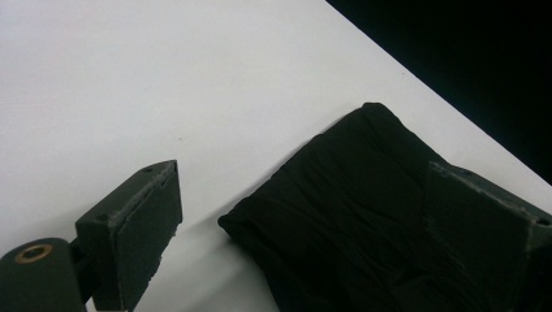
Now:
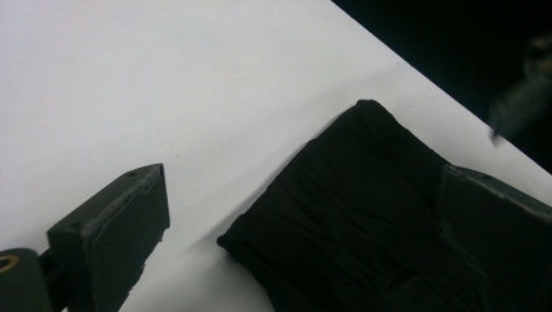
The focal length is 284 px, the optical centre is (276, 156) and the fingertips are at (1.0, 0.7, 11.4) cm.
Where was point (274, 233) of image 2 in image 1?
[278, 218]
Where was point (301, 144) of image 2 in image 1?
[307, 138]
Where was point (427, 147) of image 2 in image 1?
[430, 149]
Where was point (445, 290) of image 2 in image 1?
[453, 293]
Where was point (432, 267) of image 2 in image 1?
[440, 268]
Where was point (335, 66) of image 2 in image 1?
[341, 70]
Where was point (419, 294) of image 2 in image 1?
[427, 294]
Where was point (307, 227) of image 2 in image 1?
[313, 216]
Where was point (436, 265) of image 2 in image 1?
[444, 267]
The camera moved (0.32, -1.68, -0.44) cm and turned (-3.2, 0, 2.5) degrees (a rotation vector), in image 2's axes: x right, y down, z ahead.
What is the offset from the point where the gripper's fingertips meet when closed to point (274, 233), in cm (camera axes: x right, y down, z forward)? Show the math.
Match in image 1: (278, 218)
Lens distortion: small
With the camera's turn undone = (278, 218) rotated by (3.2, 0, -2.5) degrees = (280, 201)
Disparity in y = 201 - 233 = -32 px
Pixels from centre = 201 - 156 = 45 px
Depth = (focal length * move down - pixels from centre * move ahead) / disparity = (284 * (-1.68) - 45 * (-0.44)) / (-32) = (-477.12 - (-19.8)) / (-32) = -457.32 / (-32) = 14.3 cm
Right of the camera = (x - centre x) * depth / focal length = (274 - 276) * 14.3 / 284 = -0.1 cm
Down from the camera = (y - centre y) * depth / focal length = (233 - 156) * 14.3 / 284 = 3.9 cm
Offset = (right, down, depth) - fingertips = (-0.1, 3.9, 14.3) - (1.0, 0.7, 11.4) = (-1.1, 3.2, 2.9) cm
If I closed now, would that point be between the fingertips? no
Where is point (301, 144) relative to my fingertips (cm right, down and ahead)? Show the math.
Match in image 1: (307, 138)
Lens distortion: small
With the camera's turn undone = (307, 138) rotated by (3.2, 0, -2.5) degrees = (306, 121)
Disparity in y = 121 - 144 = -23 px
Pixels from centre = 121 - 156 = -35 px
Depth = (focal length * move down - pixels from centre * move ahead) / disparity = (284 * (-1.68) - (-35) * (-0.44)) / (-23) = (-477.12 - 15.4) / (-23) = -492.52 / (-23) = 21.4 cm
Right of the camera = (x - centre x) * depth / focal length = (301 - 276) * 21.4 / 284 = 1.9 cm
Down from the camera = (y - centre y) * depth / focal length = (144 - 156) * 21.4 / 284 = -0.9 cm
Offset = (right, down, depth) - fingertips = (1.9, -0.9, 21.4) - (1.0, 0.7, 11.4) = (0.9, -1.6, 10.0) cm
If I closed now, would that point be between the fingertips? no
